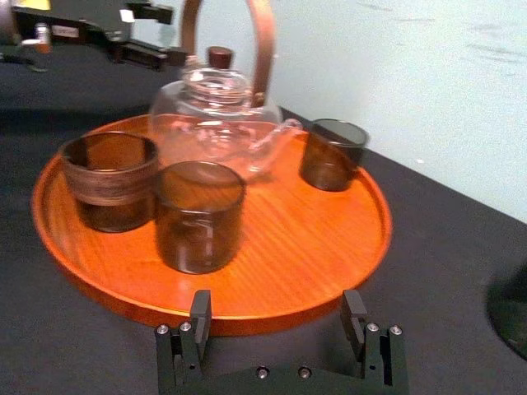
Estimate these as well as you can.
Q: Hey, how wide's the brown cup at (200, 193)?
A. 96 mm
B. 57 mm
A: B. 57 mm
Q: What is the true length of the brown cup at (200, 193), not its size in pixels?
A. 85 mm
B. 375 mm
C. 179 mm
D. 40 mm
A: A. 85 mm
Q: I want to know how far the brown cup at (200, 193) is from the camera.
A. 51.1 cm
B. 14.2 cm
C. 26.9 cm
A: C. 26.9 cm
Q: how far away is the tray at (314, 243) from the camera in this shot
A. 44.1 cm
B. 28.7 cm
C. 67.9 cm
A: B. 28.7 cm
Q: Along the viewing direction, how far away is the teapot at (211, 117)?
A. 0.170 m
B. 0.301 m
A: B. 0.301 m
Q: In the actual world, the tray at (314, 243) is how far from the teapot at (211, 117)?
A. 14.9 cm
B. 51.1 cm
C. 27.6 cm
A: A. 14.9 cm
